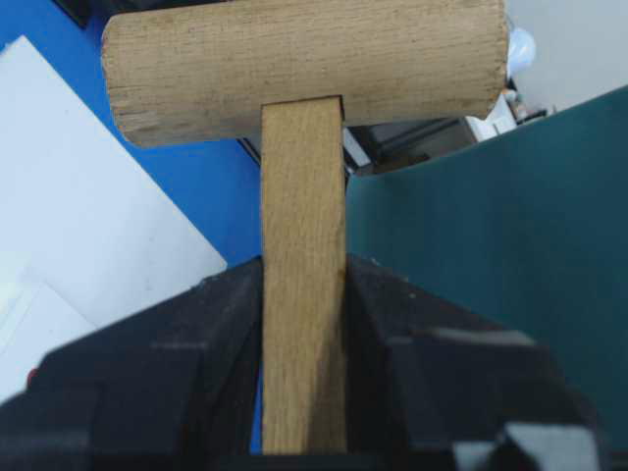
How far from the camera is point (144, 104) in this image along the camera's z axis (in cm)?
14.5

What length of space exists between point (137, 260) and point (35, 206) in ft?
0.245

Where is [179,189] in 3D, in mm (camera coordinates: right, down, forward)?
(-102, -43, 496)

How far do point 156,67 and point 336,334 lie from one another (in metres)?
0.072

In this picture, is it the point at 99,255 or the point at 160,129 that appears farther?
the point at 99,255

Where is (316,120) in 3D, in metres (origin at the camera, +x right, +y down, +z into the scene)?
(0.001, -0.027, 0.139)

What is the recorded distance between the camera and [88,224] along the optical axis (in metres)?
0.405

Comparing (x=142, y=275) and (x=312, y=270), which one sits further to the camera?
(x=142, y=275)

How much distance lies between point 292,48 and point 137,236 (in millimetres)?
319

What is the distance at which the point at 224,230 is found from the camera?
1.700 ft

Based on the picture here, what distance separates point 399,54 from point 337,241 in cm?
4.3

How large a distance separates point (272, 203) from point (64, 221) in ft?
0.960

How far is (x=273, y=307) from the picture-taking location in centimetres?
12.8

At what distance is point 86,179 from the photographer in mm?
422

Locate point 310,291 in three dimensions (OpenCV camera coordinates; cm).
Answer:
(0.0, 0.9, 12.8)

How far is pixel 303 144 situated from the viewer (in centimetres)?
13.8

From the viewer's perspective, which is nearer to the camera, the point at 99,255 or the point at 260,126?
the point at 260,126

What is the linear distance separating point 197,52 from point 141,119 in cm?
2.0

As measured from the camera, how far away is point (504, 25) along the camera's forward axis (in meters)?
0.135

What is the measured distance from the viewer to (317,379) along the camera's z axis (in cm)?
12.3

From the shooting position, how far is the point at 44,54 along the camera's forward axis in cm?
45.2
